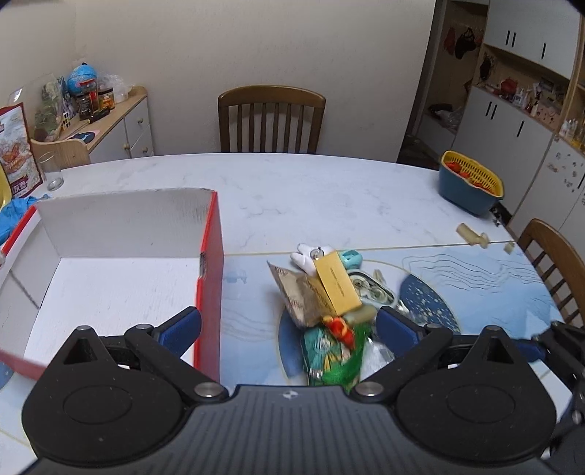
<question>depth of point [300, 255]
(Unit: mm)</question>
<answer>357 mm</answer>
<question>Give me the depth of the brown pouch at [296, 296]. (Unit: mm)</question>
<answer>266 mm</answer>
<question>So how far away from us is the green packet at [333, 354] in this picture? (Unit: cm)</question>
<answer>23.4 cm</answer>
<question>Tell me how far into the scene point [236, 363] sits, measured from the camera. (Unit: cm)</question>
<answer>26.4 cm</answer>
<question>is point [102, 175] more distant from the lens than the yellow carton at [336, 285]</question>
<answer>yes</answer>
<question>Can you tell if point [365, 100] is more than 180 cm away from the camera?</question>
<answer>no</answer>
